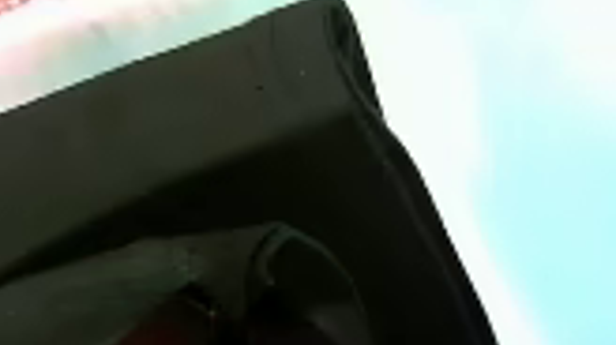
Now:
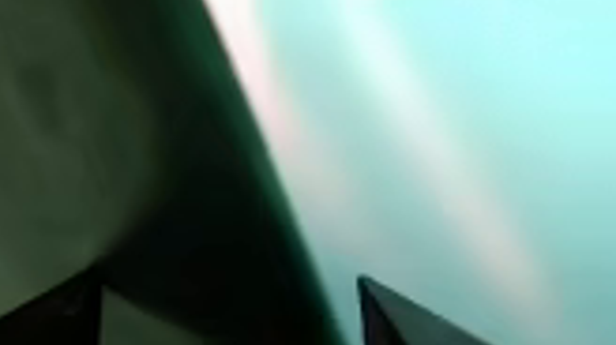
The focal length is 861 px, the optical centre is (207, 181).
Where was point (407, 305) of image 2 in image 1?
on the gripper
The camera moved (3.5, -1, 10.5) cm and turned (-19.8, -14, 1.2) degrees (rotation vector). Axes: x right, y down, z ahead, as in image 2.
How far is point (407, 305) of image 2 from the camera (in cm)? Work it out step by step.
Match in image 1: it moves with the camera, so can't triangulate
Depth ≈ 14.8 cm
